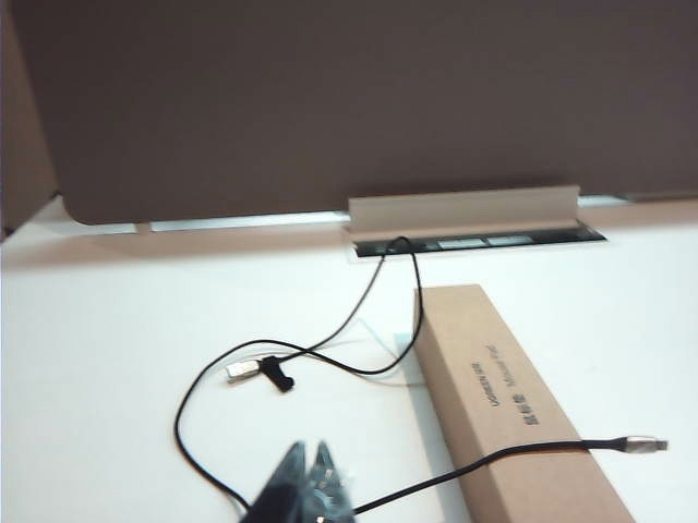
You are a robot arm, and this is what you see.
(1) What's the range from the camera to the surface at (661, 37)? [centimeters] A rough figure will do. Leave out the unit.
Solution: 72
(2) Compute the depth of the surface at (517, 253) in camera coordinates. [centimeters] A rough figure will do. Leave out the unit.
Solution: 71
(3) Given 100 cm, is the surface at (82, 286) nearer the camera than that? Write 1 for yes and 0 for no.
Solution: 1
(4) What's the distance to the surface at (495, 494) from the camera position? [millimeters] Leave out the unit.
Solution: 282
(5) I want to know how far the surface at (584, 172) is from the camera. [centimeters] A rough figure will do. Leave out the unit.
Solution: 83
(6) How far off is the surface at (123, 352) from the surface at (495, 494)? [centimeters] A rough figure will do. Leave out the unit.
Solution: 39
